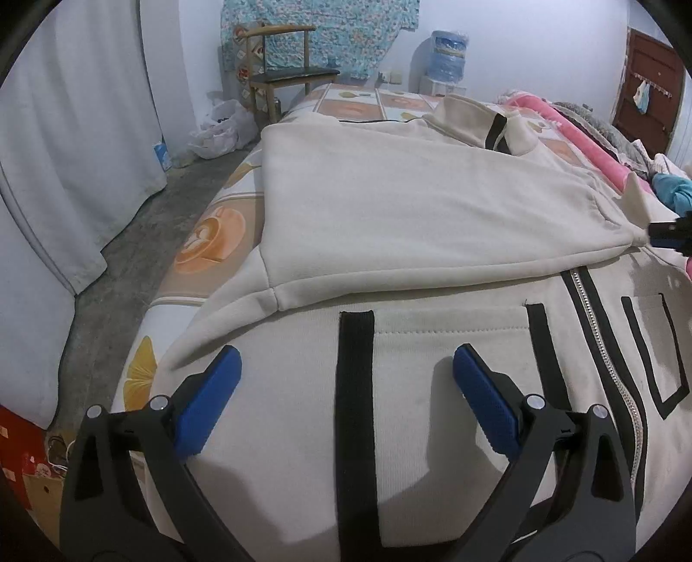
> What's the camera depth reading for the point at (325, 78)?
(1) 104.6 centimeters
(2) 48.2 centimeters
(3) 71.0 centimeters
1
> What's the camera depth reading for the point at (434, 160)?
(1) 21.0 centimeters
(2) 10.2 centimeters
1
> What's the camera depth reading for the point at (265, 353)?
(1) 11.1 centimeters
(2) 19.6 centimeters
1
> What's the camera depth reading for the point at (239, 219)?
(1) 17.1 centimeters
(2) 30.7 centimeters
1
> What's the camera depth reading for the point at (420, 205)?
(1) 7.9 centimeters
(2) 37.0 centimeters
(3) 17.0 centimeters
3
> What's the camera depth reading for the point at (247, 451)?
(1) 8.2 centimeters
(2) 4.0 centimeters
1
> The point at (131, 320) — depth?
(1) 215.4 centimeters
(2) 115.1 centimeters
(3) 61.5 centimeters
3
